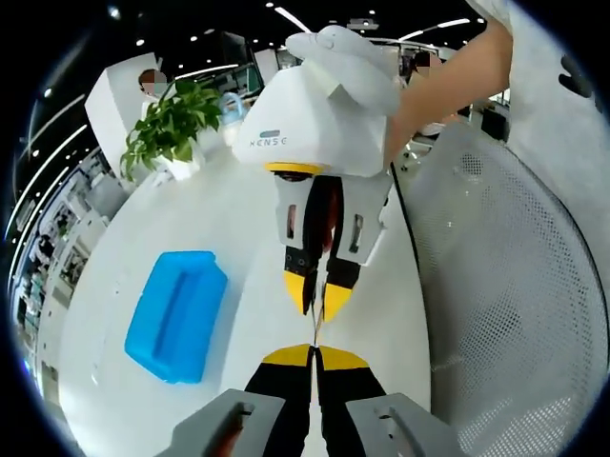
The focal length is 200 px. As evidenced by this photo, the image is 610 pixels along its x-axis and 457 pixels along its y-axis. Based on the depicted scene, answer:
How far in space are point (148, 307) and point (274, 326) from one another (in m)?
0.20

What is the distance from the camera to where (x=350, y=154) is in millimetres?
78

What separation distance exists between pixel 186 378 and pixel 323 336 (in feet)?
0.53

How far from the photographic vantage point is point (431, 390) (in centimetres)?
14.6

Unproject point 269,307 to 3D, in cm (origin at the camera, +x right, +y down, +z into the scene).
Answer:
(-5.4, 7.4, 22.5)

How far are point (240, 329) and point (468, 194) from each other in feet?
1.03

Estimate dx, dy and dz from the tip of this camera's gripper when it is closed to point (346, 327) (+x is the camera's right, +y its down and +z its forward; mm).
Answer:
(30, 28, 81)

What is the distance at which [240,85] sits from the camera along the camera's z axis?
3.98 meters

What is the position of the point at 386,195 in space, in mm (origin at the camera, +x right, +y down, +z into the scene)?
(46, -32, 121)

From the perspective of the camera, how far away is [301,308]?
18.1cm

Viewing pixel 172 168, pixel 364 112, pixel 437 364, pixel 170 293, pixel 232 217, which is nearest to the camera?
pixel 364 112

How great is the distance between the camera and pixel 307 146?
0.07 m

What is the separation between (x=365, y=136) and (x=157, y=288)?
1.059 ft

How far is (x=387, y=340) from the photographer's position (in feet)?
0.59

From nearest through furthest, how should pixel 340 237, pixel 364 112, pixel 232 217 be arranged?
pixel 364 112
pixel 340 237
pixel 232 217

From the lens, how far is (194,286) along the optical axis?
0.26m

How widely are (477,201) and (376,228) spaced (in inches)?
5.96

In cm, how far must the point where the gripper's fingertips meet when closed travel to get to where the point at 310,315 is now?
9.9

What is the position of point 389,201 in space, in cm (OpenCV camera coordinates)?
(12.3, -7.3, 30.8)

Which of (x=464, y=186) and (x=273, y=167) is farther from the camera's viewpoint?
(x=464, y=186)

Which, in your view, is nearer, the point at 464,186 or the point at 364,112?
the point at 364,112

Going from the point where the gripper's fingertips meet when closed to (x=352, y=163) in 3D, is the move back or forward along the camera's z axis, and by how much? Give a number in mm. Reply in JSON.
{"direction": "back", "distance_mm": 33}

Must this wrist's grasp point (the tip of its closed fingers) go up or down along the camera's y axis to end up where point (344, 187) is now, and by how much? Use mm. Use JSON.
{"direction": "up", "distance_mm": 97}

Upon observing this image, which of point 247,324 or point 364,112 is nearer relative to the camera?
point 364,112

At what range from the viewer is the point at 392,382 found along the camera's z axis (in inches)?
5.92

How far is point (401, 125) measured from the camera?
13.7 cm
